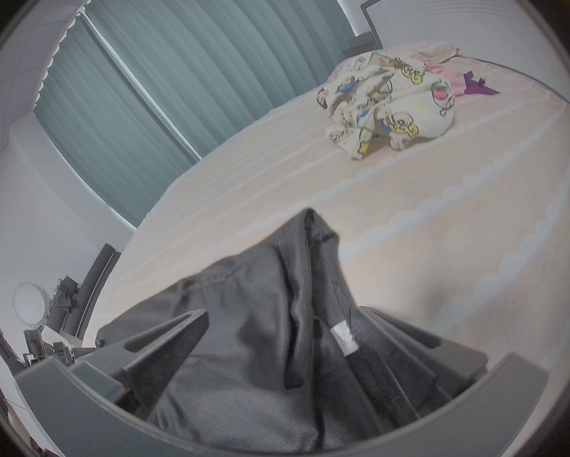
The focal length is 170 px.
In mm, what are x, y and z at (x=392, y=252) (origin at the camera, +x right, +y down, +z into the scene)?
(80, 18, 111)

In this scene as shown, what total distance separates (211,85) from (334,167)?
1.505 meters

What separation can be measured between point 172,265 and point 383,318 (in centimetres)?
32.3

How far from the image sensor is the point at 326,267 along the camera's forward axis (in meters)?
0.127

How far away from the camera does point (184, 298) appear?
6.02 inches

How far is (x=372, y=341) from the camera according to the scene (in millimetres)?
70

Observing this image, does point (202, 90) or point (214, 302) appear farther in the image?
point (202, 90)

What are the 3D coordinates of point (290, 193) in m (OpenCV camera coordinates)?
(0.007, -0.047, 0.219)

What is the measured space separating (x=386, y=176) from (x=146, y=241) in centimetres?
71.4

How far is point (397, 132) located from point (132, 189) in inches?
96.78

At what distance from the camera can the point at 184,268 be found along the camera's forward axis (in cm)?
23.5

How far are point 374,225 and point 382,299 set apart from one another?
0.202 feet

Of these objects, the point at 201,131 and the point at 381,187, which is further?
the point at 201,131

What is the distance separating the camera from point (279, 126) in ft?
1.703

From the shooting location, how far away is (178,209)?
492 millimetres

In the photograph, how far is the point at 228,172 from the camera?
443 mm

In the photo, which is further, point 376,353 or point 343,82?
point 343,82

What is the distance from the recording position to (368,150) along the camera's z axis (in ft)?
0.647

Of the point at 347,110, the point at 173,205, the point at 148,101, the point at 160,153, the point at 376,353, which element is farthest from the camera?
the point at 160,153

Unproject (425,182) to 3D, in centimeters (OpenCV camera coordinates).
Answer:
(13.4, -4.4, 12.8)

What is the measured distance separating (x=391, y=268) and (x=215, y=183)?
457 mm

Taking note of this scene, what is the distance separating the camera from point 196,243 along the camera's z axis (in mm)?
265

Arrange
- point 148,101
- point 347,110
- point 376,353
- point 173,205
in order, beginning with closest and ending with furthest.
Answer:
point 376,353 → point 347,110 → point 173,205 → point 148,101
